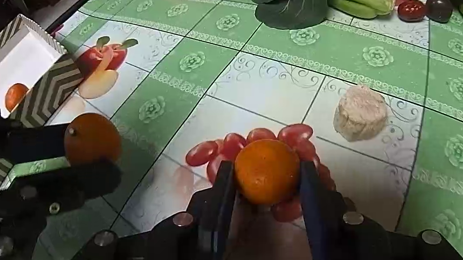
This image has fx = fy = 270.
Question: width of the orange at (x=266, y=166)? Answer in millimeters. Tell me briefly.
Answer: Approximately 28 millimetres.

Question: How much distance separates the camera from the orange at (x=266, y=166)? Answer in millimeters. Tell me briefly.
Answer: About 110 millimetres from the camera.

